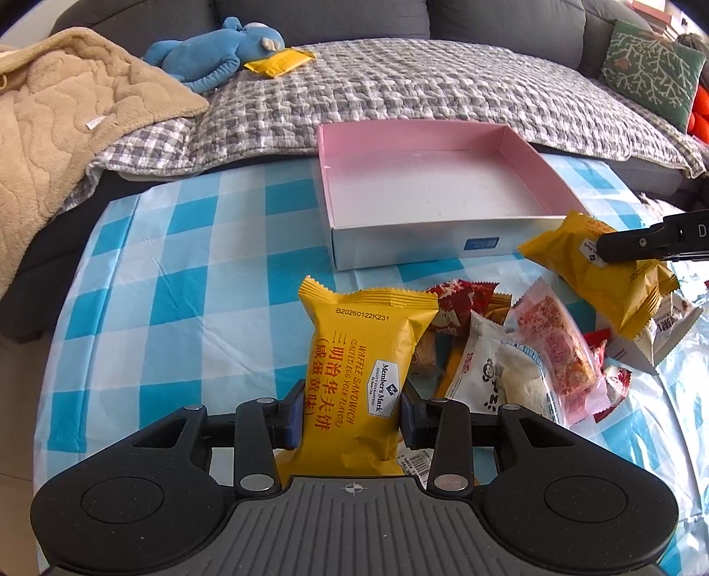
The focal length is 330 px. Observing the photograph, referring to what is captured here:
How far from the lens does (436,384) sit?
21.2 centimetres

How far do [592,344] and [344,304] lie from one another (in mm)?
185

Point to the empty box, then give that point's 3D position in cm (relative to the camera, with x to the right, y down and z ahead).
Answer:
(426, 200), at (7.3, -10.9, 32.3)

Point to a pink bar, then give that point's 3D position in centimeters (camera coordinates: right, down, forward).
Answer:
(558, 345), at (13.3, 2.5, 18.6)

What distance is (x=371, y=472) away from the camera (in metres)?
0.11

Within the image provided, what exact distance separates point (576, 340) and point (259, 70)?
602 mm

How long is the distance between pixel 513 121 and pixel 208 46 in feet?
1.89

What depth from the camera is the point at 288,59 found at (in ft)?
1.52

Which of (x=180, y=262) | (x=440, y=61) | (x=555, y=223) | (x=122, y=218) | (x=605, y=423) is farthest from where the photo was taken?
(x=440, y=61)

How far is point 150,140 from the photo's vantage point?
0.35m

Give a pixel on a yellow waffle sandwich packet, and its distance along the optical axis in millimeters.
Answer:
[360, 355], 132 millimeters

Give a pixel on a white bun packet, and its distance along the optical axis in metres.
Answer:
[501,376], 0.174 metres

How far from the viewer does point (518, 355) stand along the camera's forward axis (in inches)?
6.71

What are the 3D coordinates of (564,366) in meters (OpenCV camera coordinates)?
(0.134, 0.038, 0.179)

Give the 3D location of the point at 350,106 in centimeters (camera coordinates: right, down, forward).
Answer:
(-0.6, -26.0, 37.4)

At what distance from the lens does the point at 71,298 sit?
0.846 ft

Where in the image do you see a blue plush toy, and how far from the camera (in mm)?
(217, 58), 466 mm

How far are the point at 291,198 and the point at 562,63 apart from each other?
3.523 ft

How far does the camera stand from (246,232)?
0.996 ft

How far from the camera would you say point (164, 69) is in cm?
45.2

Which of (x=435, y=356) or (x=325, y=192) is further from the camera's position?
(x=325, y=192)

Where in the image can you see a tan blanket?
[65, 133]

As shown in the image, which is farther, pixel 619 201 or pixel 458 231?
pixel 619 201
